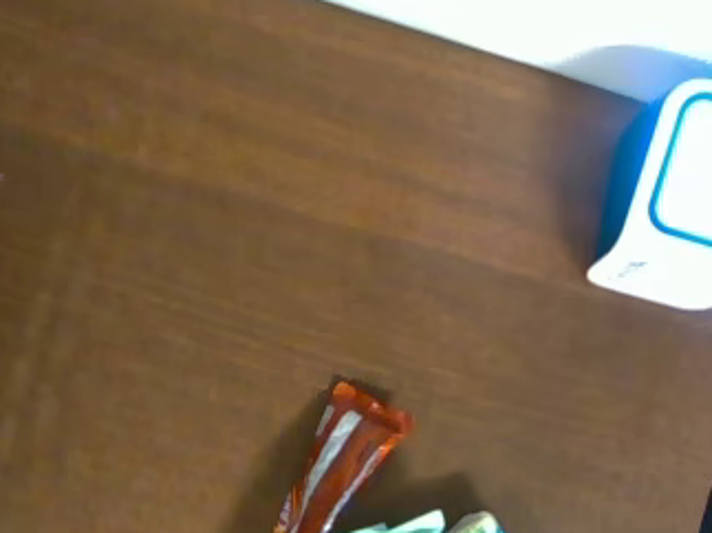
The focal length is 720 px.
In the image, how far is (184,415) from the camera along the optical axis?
42.9cm

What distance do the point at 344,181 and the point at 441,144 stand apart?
0.241ft

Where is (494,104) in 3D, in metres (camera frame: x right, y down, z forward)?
(0.097, -0.114, 0.505)

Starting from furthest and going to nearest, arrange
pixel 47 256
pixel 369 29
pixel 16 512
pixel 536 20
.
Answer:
pixel 369 29
pixel 536 20
pixel 47 256
pixel 16 512

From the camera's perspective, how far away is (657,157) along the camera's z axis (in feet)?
1.392

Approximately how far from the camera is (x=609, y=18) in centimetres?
44.7

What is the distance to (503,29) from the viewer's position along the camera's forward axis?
1.591ft

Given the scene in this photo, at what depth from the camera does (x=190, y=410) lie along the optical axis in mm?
430

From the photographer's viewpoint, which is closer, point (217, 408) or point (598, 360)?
point (217, 408)

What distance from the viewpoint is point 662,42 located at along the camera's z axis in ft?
1.493

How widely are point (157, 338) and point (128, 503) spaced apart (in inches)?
3.85

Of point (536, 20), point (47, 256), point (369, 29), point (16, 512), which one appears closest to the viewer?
point (16, 512)

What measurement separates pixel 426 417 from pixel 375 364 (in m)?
0.046

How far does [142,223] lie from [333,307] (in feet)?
0.433

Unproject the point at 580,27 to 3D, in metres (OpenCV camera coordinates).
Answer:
(0.145, -0.154, 0.462)

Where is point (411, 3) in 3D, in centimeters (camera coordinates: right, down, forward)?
(3.7, -17.8, 48.5)

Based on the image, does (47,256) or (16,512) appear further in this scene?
(47,256)

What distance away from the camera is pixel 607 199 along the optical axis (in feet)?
1.646

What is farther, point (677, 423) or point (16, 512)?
point (677, 423)

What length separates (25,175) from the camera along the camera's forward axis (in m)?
0.446

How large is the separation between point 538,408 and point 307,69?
274 millimetres

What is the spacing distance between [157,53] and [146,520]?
0.297m

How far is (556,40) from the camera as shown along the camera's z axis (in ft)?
1.576
